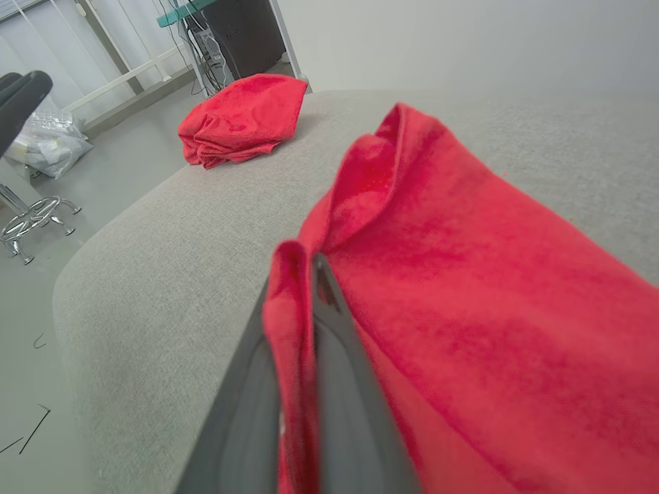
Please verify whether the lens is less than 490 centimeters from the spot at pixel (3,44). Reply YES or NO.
YES

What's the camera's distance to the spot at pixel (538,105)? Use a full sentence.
Seen from the camera, the spot at pixel (538,105) lies at a depth of 34.4 centimeters.

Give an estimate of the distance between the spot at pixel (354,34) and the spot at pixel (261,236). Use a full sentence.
Going straight from the spot at pixel (354,34) to the spot at pixel (261,236) covers 72.2 centimeters.

